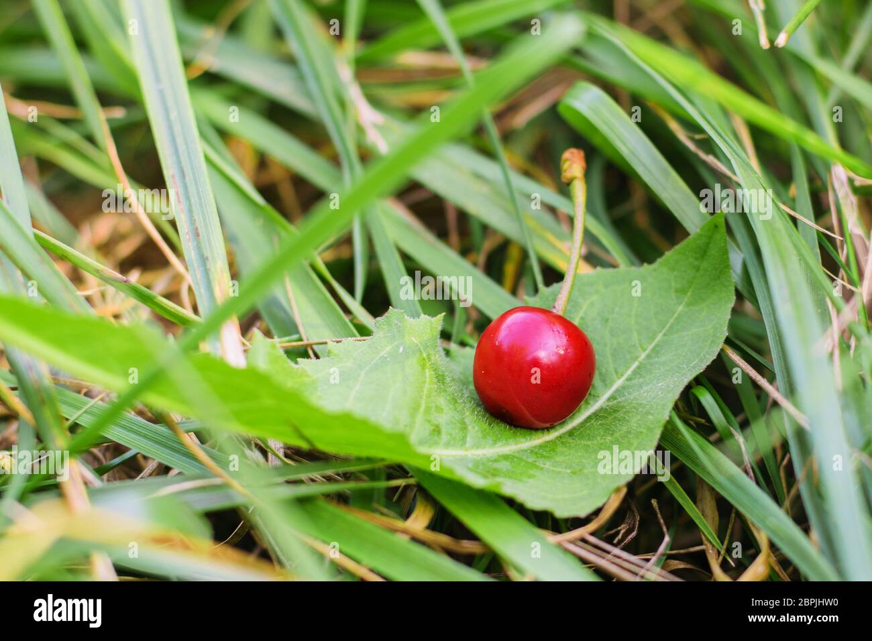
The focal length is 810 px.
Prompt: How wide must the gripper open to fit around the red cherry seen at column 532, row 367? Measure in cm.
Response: approximately 1.9 cm

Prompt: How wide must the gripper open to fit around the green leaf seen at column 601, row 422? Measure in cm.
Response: approximately 3.4 cm

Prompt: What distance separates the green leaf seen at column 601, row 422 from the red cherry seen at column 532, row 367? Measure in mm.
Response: approximately 16 mm

